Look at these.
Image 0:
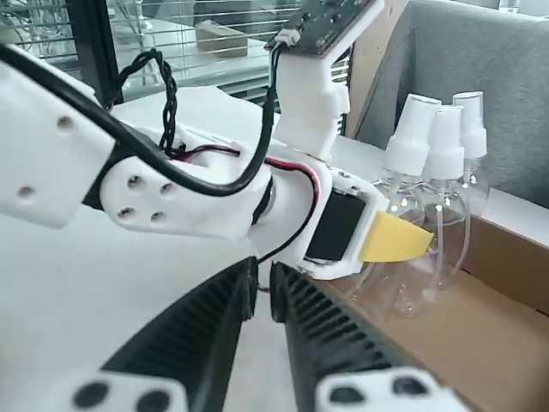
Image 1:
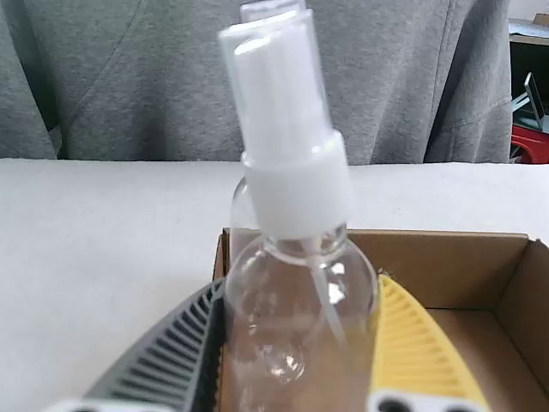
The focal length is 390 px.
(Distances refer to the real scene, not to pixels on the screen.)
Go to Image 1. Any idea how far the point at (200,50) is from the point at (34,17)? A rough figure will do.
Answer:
15 centimeters.
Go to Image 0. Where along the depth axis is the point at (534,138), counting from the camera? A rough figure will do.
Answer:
44 centimeters.
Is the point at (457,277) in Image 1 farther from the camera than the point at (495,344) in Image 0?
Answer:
No.
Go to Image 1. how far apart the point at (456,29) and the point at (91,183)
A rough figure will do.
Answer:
33 centimeters.
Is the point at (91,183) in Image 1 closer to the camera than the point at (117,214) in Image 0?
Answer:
No.
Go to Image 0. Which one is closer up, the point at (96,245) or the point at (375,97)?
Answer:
The point at (96,245).
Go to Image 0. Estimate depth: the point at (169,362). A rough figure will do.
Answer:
9 centimeters.
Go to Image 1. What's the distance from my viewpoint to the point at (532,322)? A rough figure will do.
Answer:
20 centimeters.
